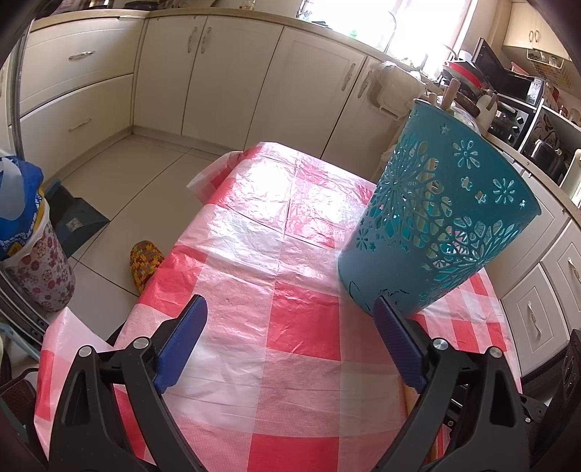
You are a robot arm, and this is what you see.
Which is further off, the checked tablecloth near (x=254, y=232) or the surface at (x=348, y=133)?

The surface at (x=348, y=133).

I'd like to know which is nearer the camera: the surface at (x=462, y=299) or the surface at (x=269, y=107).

The surface at (x=462, y=299).

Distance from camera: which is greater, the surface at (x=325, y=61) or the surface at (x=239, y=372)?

The surface at (x=325, y=61).

